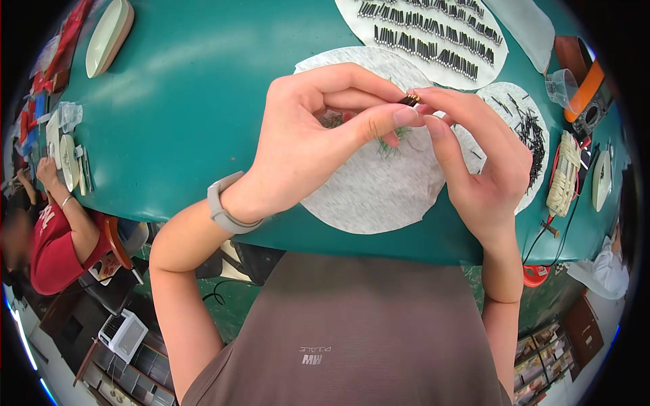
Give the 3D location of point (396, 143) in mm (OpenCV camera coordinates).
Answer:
(62, -58, 148)

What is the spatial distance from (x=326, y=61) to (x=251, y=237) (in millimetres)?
284

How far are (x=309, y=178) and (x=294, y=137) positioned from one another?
1.08 inches

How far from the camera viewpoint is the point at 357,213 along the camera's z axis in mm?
227

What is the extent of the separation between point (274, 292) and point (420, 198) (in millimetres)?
219

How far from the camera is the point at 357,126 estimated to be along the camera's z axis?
118 mm

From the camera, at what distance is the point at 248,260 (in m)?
0.471

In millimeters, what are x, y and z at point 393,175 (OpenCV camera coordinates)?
(79, -43, 202)

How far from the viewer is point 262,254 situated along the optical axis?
0.486 metres

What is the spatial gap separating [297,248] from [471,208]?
0.261 meters

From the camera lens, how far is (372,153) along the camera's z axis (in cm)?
19.4

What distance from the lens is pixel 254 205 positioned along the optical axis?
0.151m

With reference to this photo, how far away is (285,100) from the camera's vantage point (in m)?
0.105

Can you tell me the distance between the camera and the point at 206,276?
1.747 ft

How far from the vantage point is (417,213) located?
0.219m

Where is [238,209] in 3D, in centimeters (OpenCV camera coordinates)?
(-6.2, -0.7, 15.7)
